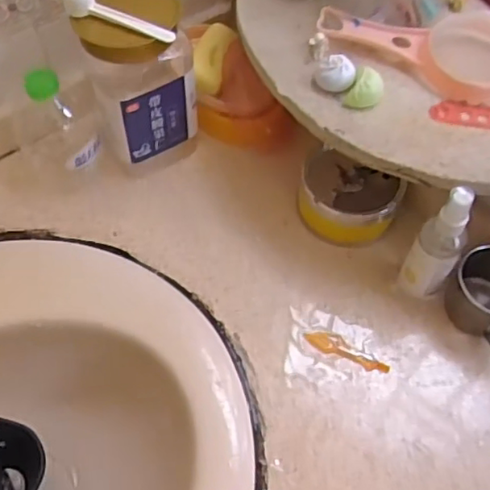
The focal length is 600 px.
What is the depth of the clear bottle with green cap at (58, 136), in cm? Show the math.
Endpoints: (41, 66), (70, 189)
Actual size ≈ 12.9 cm
Apparent size = √((70 - 41)² + (189 - 66)²) = 126 px
Distance from the camera = focal length · actual size / apparent size = 600 · 12.9 / 126 = 61.4 cm
